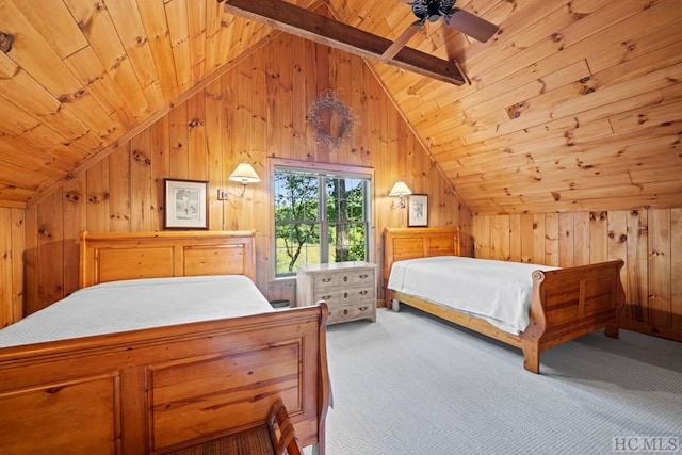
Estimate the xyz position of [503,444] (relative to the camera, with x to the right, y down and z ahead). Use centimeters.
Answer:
(90, 120, 155)

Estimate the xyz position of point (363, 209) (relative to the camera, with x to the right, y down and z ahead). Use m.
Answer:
(0.34, -0.27, 4.18)

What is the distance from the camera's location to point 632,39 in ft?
7.13

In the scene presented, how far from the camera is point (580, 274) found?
257 centimetres

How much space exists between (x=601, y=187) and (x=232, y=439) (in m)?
4.29

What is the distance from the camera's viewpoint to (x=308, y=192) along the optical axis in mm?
3850

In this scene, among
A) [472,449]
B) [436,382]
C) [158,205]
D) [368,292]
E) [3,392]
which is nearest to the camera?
[3,392]

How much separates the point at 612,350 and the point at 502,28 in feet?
10.7

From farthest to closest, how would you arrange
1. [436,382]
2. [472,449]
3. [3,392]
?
1. [436,382]
2. [472,449]
3. [3,392]

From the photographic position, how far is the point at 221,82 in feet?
10.6

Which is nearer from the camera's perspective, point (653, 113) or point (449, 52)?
point (653, 113)

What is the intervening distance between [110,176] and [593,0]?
438cm

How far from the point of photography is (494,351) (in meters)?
2.69

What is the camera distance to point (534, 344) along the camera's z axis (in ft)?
7.54

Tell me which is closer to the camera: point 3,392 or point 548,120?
point 3,392

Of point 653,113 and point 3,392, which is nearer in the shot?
point 3,392

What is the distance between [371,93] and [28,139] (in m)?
3.68

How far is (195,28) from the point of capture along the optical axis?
85.3 inches

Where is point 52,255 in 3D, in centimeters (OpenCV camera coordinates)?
(-260, 25, 254)

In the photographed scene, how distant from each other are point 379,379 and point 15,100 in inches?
110

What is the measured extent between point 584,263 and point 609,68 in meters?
2.37

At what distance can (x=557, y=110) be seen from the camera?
2.88 m

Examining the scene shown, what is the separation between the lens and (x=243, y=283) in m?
2.46
